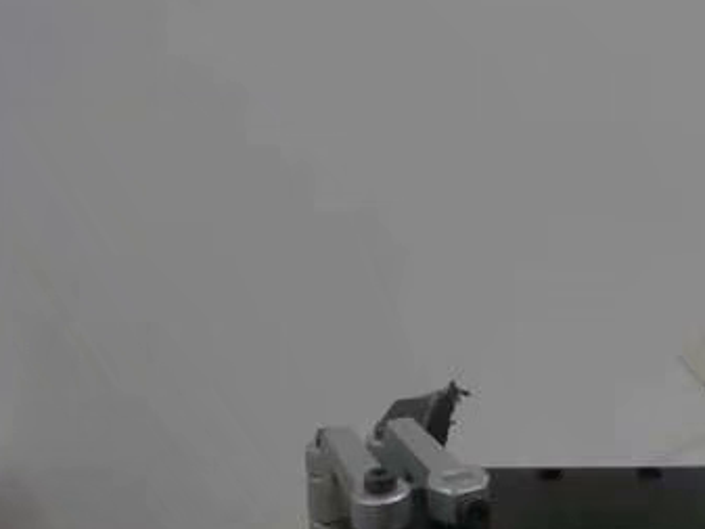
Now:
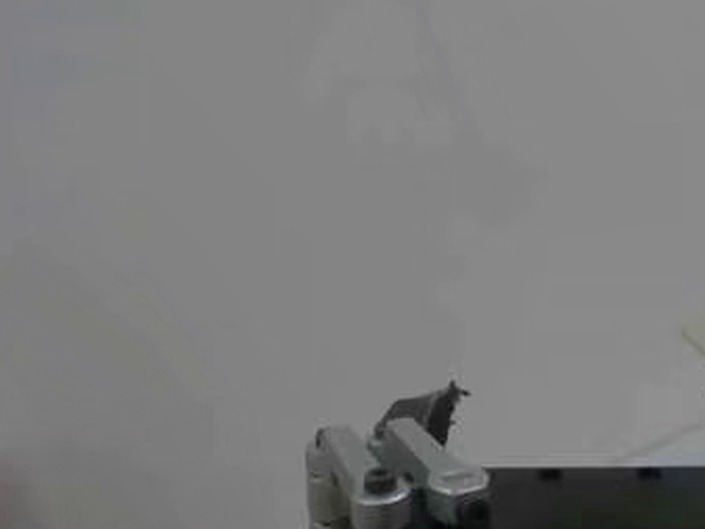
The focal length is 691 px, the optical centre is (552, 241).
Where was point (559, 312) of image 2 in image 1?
[560, 328]
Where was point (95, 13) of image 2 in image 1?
[105, 35]
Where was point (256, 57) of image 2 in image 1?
[263, 78]
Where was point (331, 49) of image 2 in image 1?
[337, 70]
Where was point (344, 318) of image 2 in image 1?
[347, 334]
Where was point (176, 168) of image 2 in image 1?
[184, 186]
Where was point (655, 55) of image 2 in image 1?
[655, 76]
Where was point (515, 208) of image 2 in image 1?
[517, 226]
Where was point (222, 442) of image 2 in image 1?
[227, 456]
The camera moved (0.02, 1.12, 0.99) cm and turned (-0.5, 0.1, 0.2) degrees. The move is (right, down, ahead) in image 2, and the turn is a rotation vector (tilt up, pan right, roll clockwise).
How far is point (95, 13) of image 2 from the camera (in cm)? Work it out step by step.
Same point in image 1: (105, 35)
Lens distortion: small
With the camera's turn undone = (105, 35) rotated by (0.5, -0.1, -0.2) degrees = (101, 30)
Shift in y = 30 - 13 = 17 px
Pixels from centre = 30 - 241 = -211 px
Depth = (focal length · move down - pixels from centre · move ahead) / shift = (691 · 1.12 - (-211) · 0.99) / 17 = (773.92 - (-208.89)) / 17 = 982.81 / 17 = 57.8 cm
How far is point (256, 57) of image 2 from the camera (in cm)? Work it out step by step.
Same point in image 1: (263, 78)
Lens distortion: small
With the camera's turn undone = (263, 78) rotated by (0.5, -0.1, -0.2) degrees = (260, 73)
Shift in y = 73 - 57 = 16 px
Pixels from centre = 73 - 241 = -168 px
Depth = (focal length · move down - pixels from centre · move ahead) / shift = (691 · 1.12 - (-168) · 0.99) / 16 = (773.92 - (-166.32)) / 16 = 940.24 / 16 = 58.8 cm
